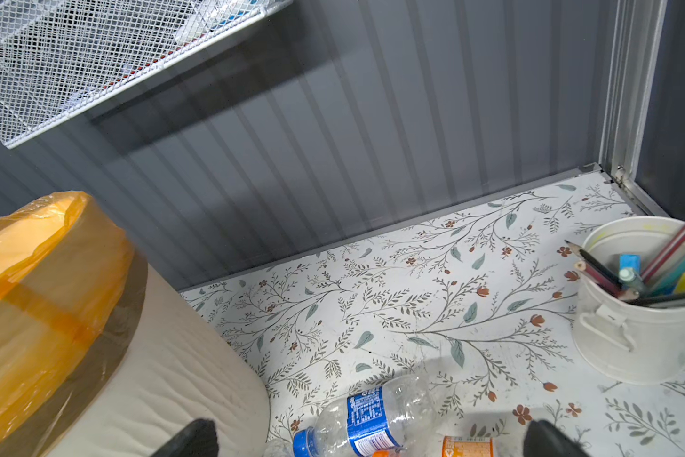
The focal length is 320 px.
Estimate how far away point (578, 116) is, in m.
0.48
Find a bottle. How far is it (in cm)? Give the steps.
Pixel: (367, 422)
Edges: (294, 450), (430, 399)
Apparent span = sqrt((430 - 294)**2 + (450 - 399)**2) = 145 px
Physical span ~ 15.3 cm
Distance = focal length * physical span / apparent span = 320 * 15.3 / 145 = 33.8 cm
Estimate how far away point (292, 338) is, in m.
0.49
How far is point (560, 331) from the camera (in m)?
0.35
